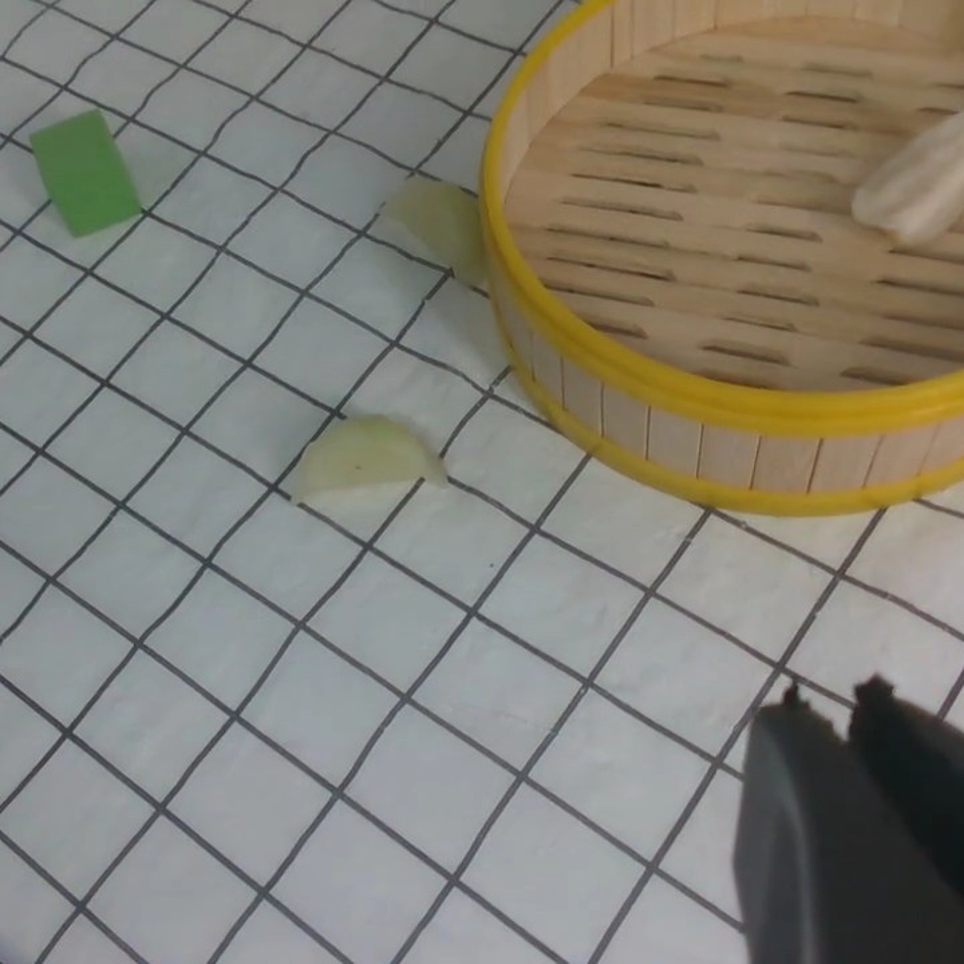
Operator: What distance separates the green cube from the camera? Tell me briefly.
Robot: I'd estimate 549 millimeters.
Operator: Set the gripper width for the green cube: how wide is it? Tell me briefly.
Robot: Close to 36 millimeters.
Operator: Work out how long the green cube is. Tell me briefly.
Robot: 51 millimeters, roughly.
